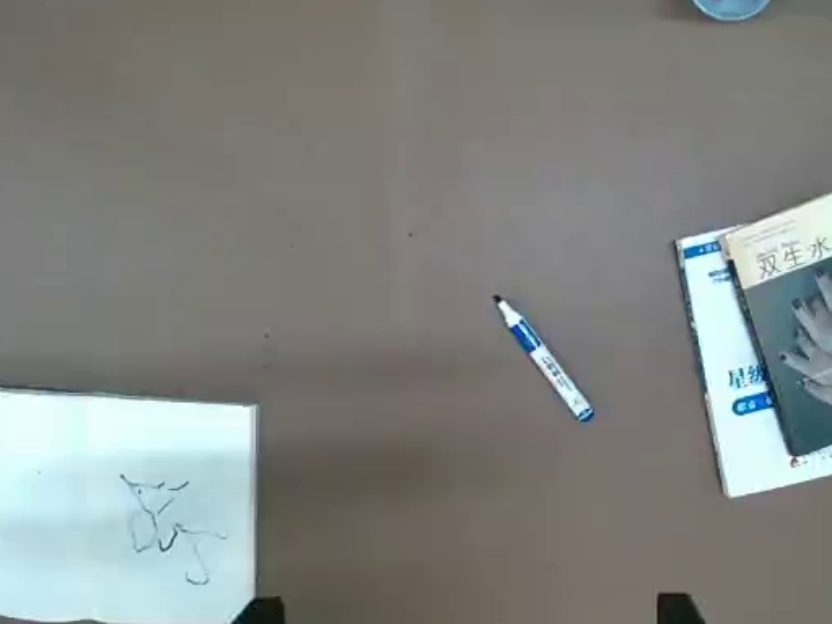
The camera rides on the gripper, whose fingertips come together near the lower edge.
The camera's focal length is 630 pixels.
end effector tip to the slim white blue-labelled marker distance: 40 centimeters
